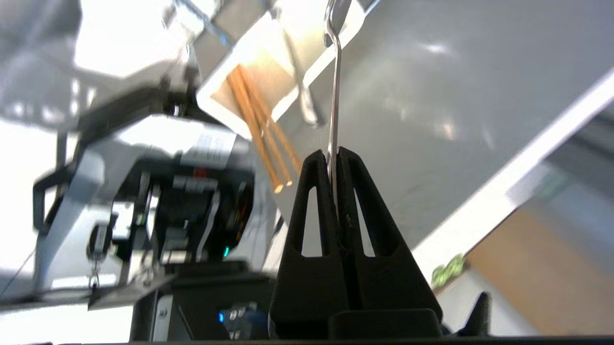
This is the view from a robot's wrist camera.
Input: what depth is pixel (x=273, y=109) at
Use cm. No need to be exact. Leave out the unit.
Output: 31
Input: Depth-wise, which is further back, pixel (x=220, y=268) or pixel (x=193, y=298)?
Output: pixel (x=220, y=268)
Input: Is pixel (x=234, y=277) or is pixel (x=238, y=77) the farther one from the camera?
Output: pixel (x=234, y=277)
